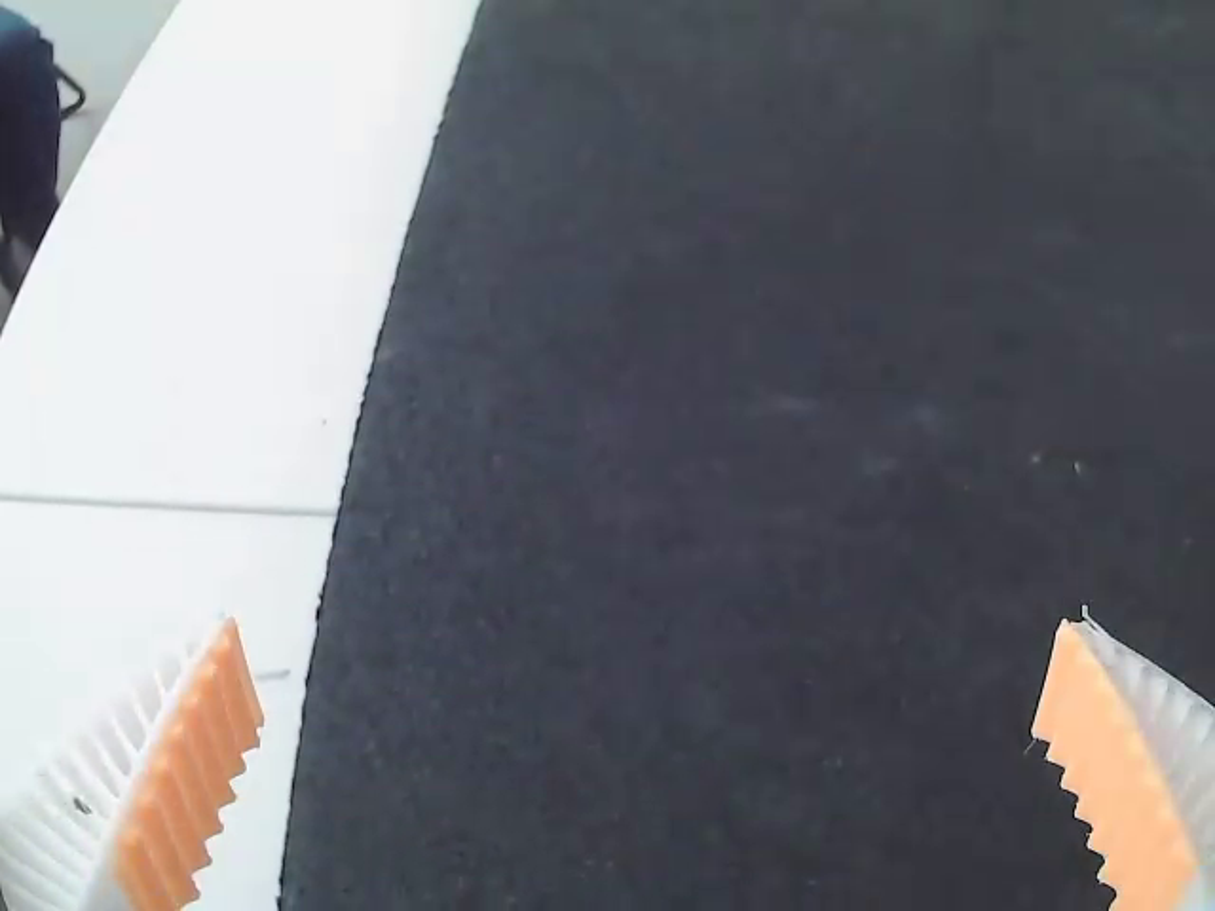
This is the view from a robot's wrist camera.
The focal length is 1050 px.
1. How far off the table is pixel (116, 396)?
0.0in
